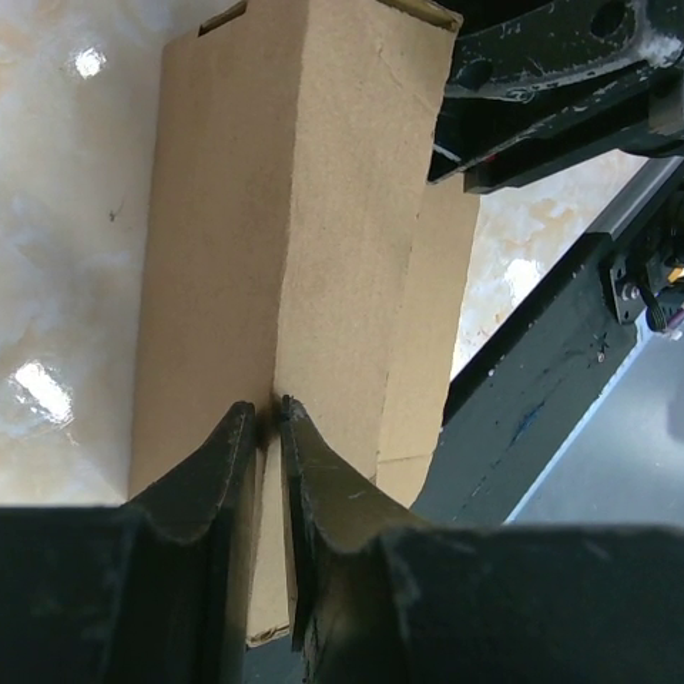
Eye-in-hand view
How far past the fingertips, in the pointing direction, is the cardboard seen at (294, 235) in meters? 0.028 metres
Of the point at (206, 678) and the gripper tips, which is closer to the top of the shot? the gripper tips
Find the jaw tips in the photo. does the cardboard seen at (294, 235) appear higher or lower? higher
